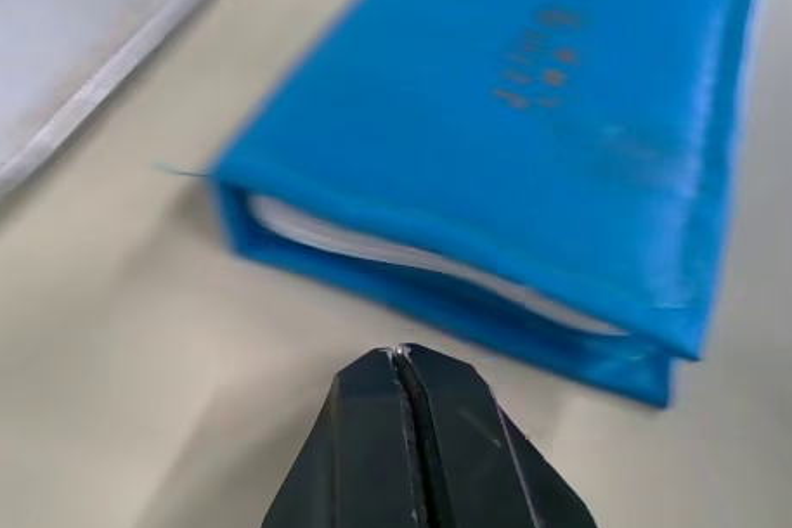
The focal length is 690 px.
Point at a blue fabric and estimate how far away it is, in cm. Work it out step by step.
Pixel: (517, 111)
Endpoints: (289, 79), (731, 147)
Size in the image = √((731 − 289)² + (147 − 79)²) = 447 px
Real size ≈ 8.0 cm
Depth = focal length × real size ÷ size in the image = 690 × 8.0 ÷ 447 = 12.3 cm
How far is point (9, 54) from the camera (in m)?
0.16
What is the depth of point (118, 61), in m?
0.16
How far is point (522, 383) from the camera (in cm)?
11.2
